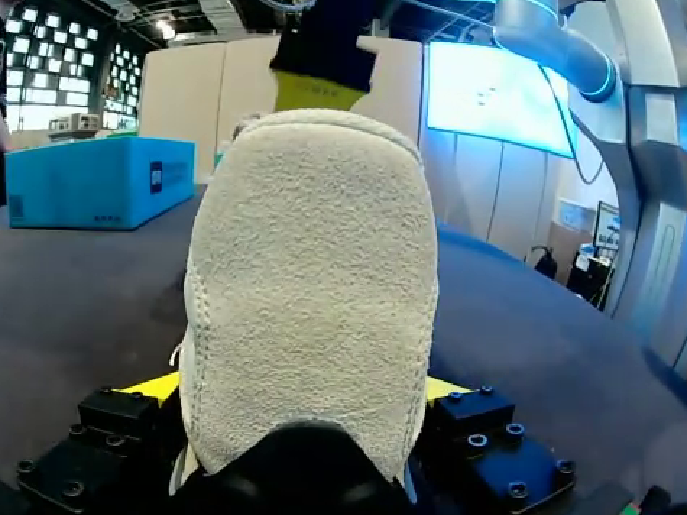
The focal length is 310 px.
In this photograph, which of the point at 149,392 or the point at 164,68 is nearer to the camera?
the point at 149,392

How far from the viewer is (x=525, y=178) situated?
229.2cm

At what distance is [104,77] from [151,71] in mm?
3885

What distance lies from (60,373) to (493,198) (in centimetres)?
274.7

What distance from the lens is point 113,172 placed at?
33.2cm

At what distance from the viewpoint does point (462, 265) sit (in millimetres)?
412

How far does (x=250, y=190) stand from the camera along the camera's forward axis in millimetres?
74

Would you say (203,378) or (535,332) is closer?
(203,378)

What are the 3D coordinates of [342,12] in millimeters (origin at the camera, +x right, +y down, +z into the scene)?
(6, -145, 139)

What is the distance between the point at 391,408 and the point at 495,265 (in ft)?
1.401

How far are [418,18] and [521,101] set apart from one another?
11.230 ft

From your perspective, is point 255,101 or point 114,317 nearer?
point 114,317

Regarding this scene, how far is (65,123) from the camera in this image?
2.326 m

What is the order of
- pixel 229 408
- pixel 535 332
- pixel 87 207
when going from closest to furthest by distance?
1. pixel 229 408
2. pixel 535 332
3. pixel 87 207

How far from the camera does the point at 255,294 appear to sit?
0.075m

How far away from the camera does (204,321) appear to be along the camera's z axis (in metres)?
0.073

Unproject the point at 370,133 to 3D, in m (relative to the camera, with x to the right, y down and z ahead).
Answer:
(0.008, -0.034, 0.081)

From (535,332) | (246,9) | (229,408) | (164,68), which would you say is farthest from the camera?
(246,9)

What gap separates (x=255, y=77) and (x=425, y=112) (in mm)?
1353

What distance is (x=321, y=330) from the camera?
76 millimetres

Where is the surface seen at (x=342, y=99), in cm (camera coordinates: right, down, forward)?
(0.2, -10.0, 17.6)

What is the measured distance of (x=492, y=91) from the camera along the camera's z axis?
162.9cm

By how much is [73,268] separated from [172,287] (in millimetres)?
132
